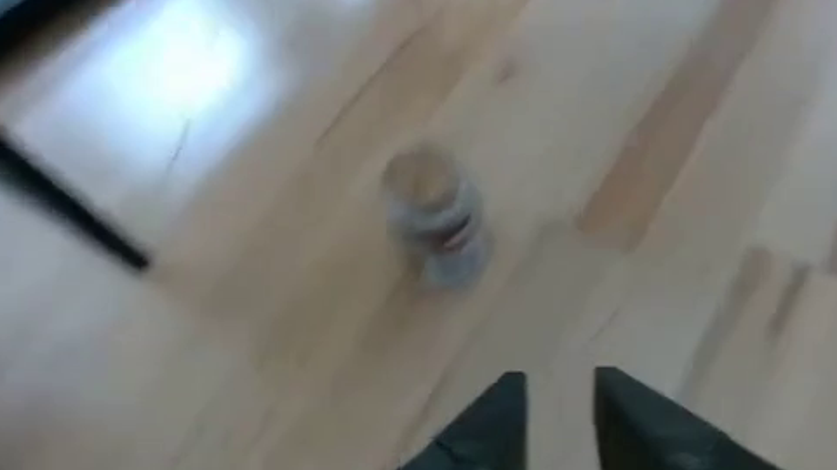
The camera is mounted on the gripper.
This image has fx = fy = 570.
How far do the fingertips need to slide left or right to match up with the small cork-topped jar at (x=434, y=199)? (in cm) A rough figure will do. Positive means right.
-4
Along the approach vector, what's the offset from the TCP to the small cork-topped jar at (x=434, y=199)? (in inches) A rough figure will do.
5
